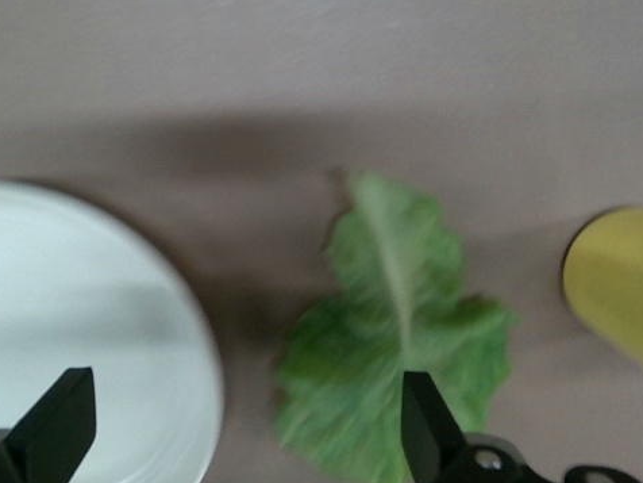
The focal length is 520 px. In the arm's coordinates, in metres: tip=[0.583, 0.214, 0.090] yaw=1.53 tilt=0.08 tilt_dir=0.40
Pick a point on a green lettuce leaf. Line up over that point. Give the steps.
Green lettuce leaf: pixel (397, 317)
Where the gripper would land: (257, 284)
Offset right in the picture ≈ 0.065 m
Offset up in the picture ≈ -0.011 m
Picture right, in the arm's axes = (cos(yaw), sin(yaw)) = (cos(1.53), sin(1.53)) = (0.041, 0.999)
Picture up, in the arm's axes = (-sin(yaw), cos(yaw)) = (-0.999, 0.041)
Move = offset right * picture right + offset up * picture up = 0.065 * (0.041, 0.999) + (-0.011) * (-0.999, 0.041) = (0.014, 0.064) m
New position = tip + move = (0.583, 0.214) + (0.014, 0.064) = (0.597, 0.278) m
Distance to move = sqrt(0.014^2 + 0.064^2) = 0.066 m
Lined up before moving (within 0.02 m)? 0.066 >= 0.02, so no
